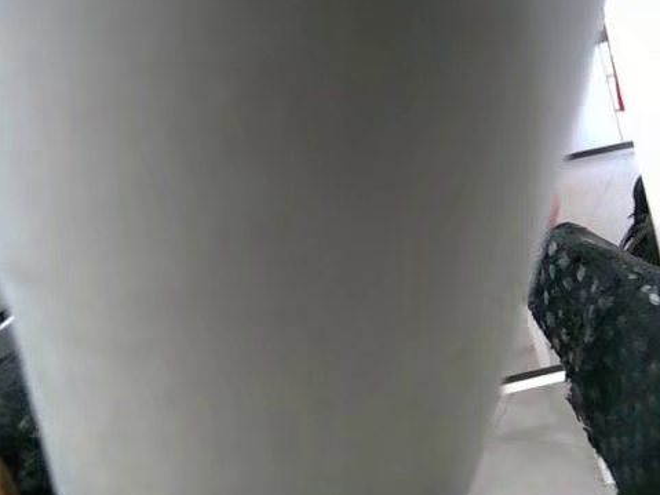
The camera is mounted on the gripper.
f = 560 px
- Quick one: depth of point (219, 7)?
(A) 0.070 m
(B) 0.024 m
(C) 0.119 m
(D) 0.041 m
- (D)
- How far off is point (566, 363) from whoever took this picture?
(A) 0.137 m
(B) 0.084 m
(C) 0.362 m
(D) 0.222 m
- (B)
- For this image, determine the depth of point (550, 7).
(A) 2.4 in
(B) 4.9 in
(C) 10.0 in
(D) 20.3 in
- (A)
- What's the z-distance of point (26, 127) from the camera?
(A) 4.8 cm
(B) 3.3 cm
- (A)
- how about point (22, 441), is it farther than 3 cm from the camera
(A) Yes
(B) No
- (A)
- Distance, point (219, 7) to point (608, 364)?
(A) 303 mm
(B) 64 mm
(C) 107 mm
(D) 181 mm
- (B)
